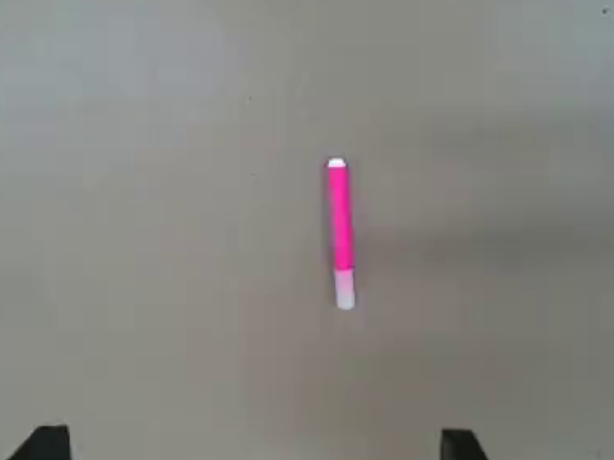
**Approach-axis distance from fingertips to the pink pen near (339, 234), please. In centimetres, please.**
about 39.5 centimetres

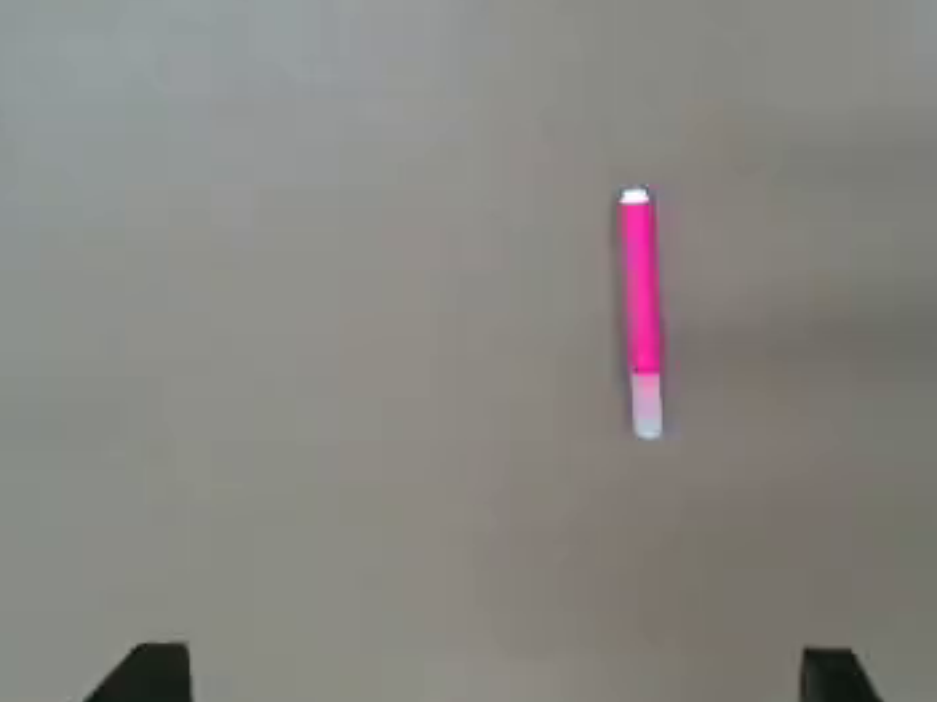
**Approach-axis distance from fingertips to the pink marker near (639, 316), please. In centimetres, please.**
about 39.5 centimetres

